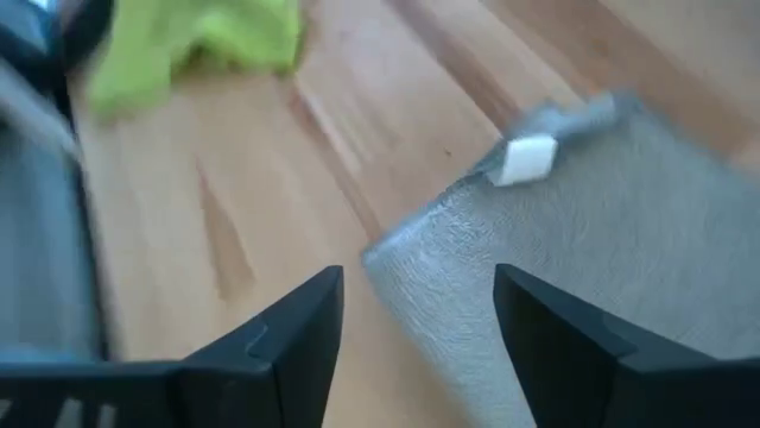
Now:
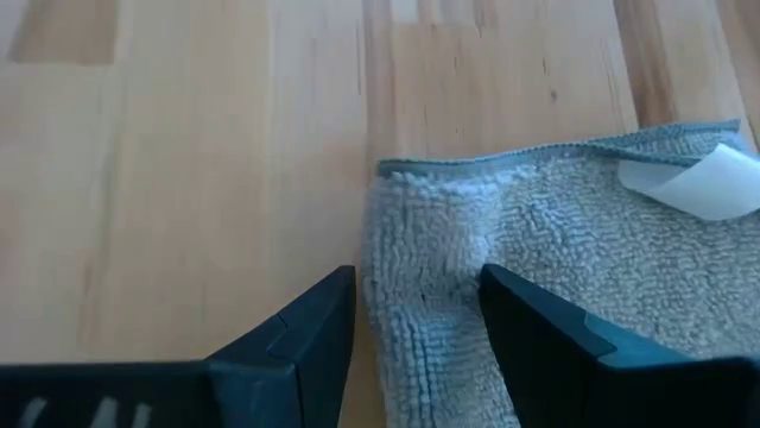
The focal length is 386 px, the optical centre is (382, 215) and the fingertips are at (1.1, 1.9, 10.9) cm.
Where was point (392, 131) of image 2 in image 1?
[376, 226]
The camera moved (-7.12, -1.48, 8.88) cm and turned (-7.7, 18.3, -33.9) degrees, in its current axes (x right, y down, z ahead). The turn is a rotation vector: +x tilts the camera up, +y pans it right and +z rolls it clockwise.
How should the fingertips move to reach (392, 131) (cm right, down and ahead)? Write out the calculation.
In image 1: (376, 226)
Lens distortion: small
Corrected for the turn = (376, 226) rotated by (7.7, -18.3, 33.9) degrees = (265, 133)
Disparity in x = 265 - 392 = -127 px
Pixels from centre = 265 - 382 = -117 px
Depth = (focal length * move right - pixels from centre * move ahead) / disparity = (386 * (-7.12) - (-117) * 8.88) / (-127) = (-2748.32 - (-1038.96)) / (-127) = -1709.36 / (-127) = 13.5 cm
Right of the camera = (x - centre x) * depth / focal length = (392 - 382) * 13.5 / 386 = 0.3 cm
Down from the camera = (y - centre y) * depth / focal length = (131 - 215) * 13.5 / 386 = -2.9 cm
From the fingertips = (right, down, depth) - fingertips = (0.3, -2.9, 13.5) - (1.1, 1.9, 10.9) = (-0.8, -4.8, 2.6) cm
If I closed now, would that point be between the fingertips? no
